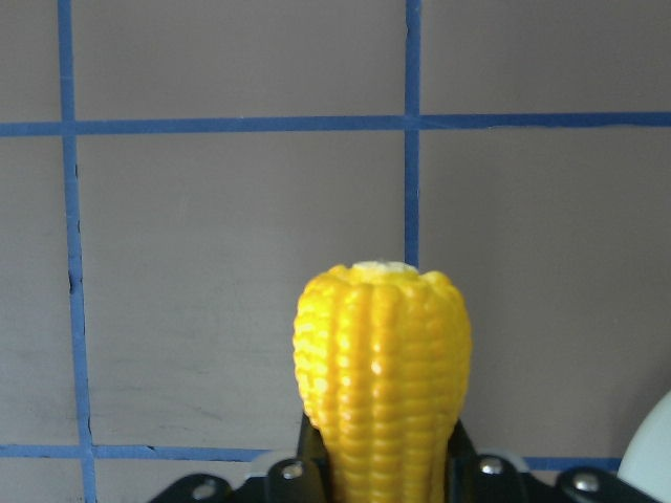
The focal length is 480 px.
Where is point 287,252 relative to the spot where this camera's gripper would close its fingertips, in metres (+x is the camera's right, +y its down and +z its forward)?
(-0.048, -0.057, 0.179)

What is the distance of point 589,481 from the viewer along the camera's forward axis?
103mm

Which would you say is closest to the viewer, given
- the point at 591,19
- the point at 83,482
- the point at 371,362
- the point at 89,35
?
the point at 371,362

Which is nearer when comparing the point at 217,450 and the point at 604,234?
the point at 604,234

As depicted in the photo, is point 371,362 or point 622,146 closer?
point 371,362

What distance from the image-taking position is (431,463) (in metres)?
0.121

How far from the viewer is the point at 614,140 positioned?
31.9 cm

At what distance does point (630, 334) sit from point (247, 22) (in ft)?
1.098

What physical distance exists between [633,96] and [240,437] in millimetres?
357

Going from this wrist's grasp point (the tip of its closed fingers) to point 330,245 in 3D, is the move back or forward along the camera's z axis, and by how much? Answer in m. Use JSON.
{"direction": "forward", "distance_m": 0.176}

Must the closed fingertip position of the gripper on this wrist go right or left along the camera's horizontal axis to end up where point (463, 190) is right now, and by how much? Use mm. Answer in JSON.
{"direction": "right", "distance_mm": 72}

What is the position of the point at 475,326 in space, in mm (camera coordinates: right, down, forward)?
(94, 53, 336)

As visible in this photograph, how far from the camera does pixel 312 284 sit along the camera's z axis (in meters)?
0.131

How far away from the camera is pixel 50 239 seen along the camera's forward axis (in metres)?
0.349

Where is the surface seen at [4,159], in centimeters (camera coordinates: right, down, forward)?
(-24.0, -6.5, 34.6)

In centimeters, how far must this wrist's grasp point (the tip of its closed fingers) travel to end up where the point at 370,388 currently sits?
5.2

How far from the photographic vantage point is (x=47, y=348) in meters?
0.357

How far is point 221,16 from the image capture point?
327mm

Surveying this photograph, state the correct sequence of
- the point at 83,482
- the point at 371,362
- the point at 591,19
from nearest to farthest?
the point at 371,362
the point at 591,19
the point at 83,482

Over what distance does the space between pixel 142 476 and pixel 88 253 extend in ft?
0.561

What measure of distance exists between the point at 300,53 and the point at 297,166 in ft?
0.245

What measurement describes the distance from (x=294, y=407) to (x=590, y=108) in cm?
28.7

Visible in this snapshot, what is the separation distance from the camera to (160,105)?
335 mm

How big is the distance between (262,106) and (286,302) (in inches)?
5.37

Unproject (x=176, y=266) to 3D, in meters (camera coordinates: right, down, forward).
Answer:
(-0.116, 0.011, 0.345)

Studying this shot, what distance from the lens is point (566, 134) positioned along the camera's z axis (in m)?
0.320

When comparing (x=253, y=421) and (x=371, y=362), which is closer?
(x=371, y=362)
